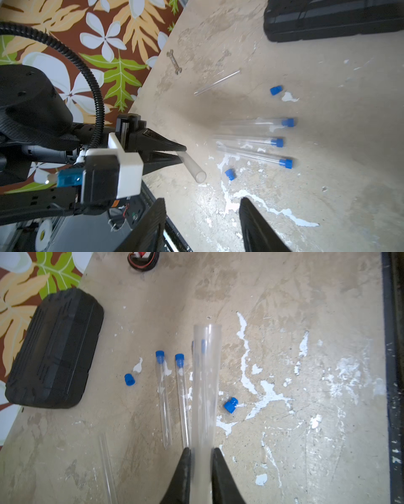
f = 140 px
Prompt: Camera distance of the bare test tube seen at (216, 83)?
Response: approx. 41.7 centimetres

Prompt: From this vantage point, how far off is the wrench seen at (174, 61)?
Response: approx. 55.7 centimetres

Prompt: What is the depth value of point (346, 16)?
Response: approx. 24.3 centimetres

Prompt: Tell me: point (298, 160) or point (177, 171), which is nearer the camera?
Response: point (298, 160)

Prompt: Is the distance from the camera to point (204, 190) smaller than the distance from the camera to point (137, 121)?
Response: no

Prompt: In this picture, how far from the camera is point (321, 53)?
Response: approx. 29.3 centimetres

Prompt: what is distance of point (366, 140) to the camera
Response: approx. 22.4 centimetres

Prompt: How far is the bare test tube seen at (216, 83) from the wrench seen at (174, 61)?
Response: approx. 23.7 centimetres

